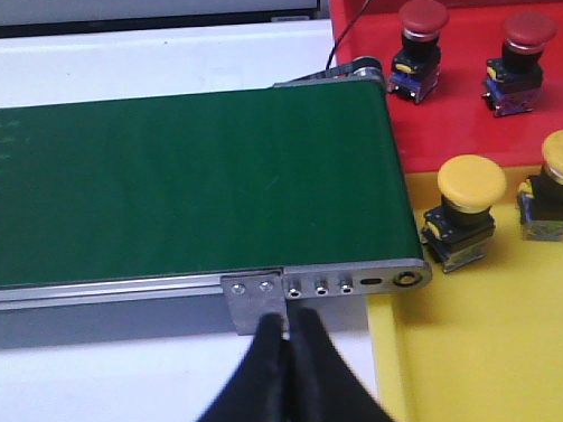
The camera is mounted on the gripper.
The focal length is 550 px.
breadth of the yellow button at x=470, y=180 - 36 mm
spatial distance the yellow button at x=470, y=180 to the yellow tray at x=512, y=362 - 110 mm
